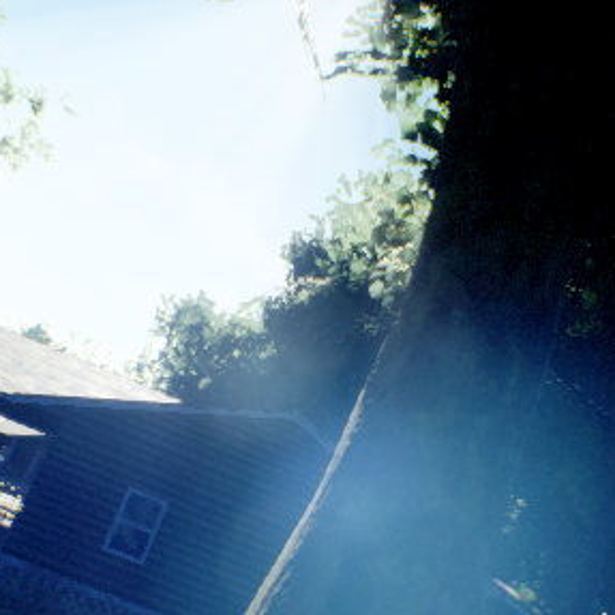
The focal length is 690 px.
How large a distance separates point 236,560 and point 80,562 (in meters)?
3.66

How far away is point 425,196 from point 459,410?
10.2m

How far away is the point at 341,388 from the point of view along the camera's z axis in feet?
106

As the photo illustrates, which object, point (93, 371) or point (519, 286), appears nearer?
point (519, 286)

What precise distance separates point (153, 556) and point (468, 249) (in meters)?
11.1

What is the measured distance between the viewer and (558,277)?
8847 millimetres

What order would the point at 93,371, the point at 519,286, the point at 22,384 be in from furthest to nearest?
the point at 93,371, the point at 22,384, the point at 519,286

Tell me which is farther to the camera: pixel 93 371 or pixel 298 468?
pixel 93 371

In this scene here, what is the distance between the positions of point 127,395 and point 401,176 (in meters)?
9.76

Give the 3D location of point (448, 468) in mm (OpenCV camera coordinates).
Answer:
(1538, 1779, 7265)

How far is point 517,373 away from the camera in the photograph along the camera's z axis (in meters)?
7.91

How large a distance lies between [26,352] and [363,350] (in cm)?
1554

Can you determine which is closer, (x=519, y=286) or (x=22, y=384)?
(x=519, y=286)

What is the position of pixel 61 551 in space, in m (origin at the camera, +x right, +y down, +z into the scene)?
(-5.76, 5.75, 15.20)

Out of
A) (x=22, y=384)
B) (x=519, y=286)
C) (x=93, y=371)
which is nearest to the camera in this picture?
(x=519, y=286)

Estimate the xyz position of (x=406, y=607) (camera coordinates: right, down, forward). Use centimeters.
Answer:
(103, 313, 669)

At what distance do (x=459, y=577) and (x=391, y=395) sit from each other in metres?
2.12

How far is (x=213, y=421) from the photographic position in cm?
1674

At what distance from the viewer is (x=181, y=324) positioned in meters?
32.4

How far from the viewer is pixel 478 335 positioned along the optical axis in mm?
7878

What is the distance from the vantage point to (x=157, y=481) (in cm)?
1607

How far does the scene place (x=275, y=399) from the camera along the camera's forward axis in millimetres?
30812

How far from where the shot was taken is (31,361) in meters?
19.1
